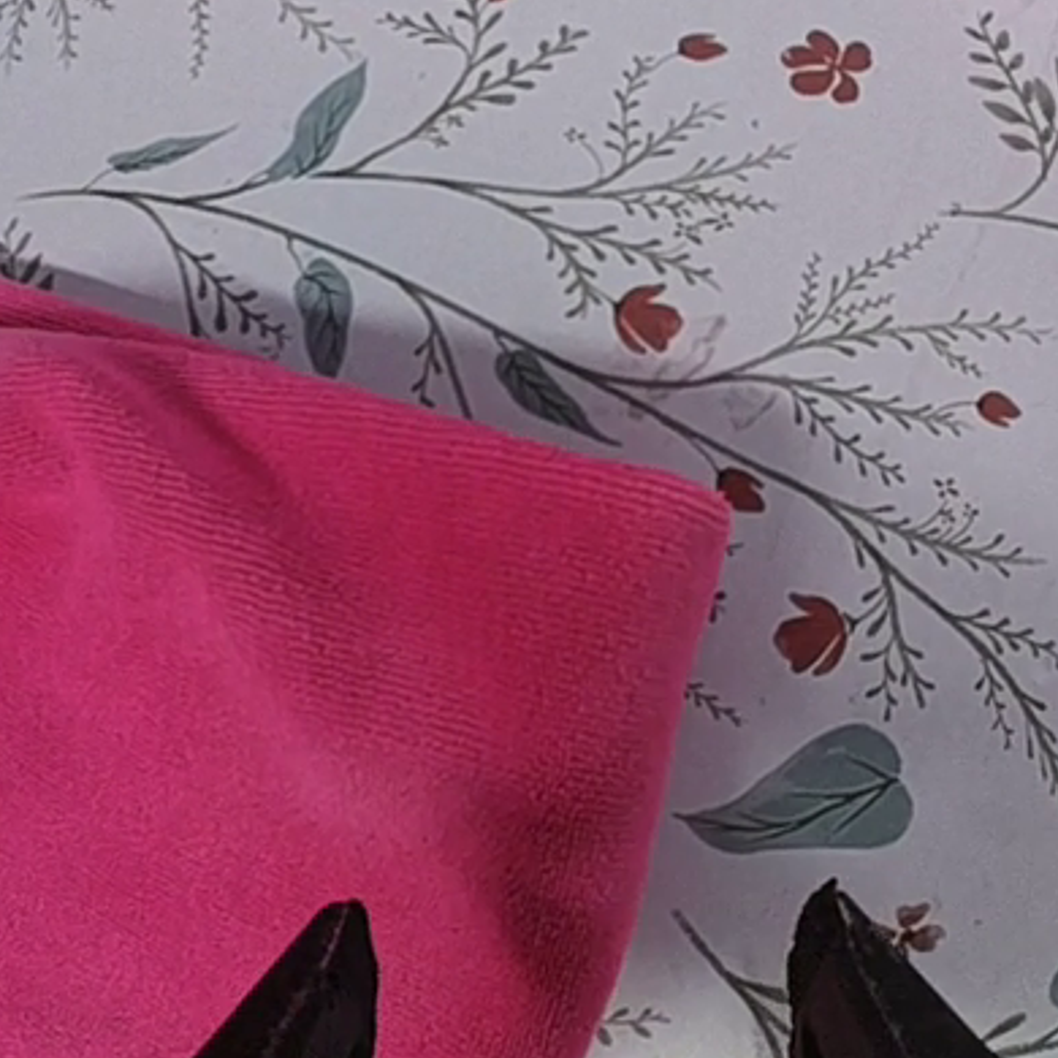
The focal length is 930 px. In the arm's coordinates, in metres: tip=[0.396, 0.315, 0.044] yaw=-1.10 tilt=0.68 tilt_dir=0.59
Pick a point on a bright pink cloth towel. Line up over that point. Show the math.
Bright pink cloth towel: at (128, 644)
Spot straight below the gripper: (598, 902)
Offset right in the picture ≈ -0.068 m
Offset up in the picture ≈ 0.034 m
Picture right, in the arm's axes = (cos(yaw), sin(yaw)) = (cos(-1.10), sin(-1.10)) = (0.454, -0.891)
Picture up, in the arm's axes = (-sin(yaw), cos(yaw)) = (0.891, 0.454)
Move = offset right × picture right + offset up × picture up = -0.068 × (0.454, -0.891) + 0.034 × (0.891, 0.454) = (-0.001, 0.076) m
Target = tip + move = (0.396, 0.315) + (-0.001, 0.076) = (0.395, 0.391) m
Distance to move = √((-0.001)² + 0.076²) = 0.076 m
Lined up before moving (within 0.02 m)? 0.076 ≥ 0.02, so no
